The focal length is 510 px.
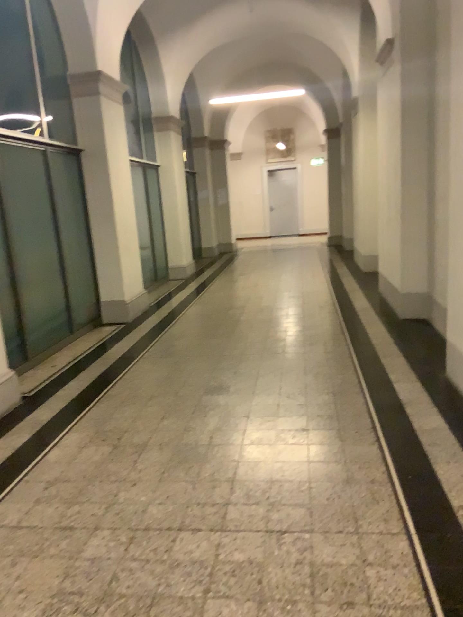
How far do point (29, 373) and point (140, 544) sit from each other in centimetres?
260

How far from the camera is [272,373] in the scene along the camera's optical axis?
4.28 metres

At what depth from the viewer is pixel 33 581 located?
2.08 meters

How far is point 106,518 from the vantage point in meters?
2.46

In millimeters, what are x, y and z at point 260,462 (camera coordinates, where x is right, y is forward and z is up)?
(168, 2863, -903)

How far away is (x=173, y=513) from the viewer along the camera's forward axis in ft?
8.08

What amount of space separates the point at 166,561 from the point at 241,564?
32 centimetres

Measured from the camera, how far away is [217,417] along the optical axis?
351 cm

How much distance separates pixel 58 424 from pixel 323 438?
1.83 meters

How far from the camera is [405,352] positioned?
14.8ft

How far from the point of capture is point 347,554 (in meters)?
2.09

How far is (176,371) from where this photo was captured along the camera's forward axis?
178 inches

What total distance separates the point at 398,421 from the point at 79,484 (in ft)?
6.42

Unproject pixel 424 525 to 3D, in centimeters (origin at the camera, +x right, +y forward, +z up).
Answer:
(85, 223, -98)

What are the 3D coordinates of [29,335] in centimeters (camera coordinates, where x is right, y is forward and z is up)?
(-188, 477, -31)

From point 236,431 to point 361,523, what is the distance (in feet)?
3.74

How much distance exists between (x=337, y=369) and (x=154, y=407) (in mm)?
1565

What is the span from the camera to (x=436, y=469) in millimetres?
2629
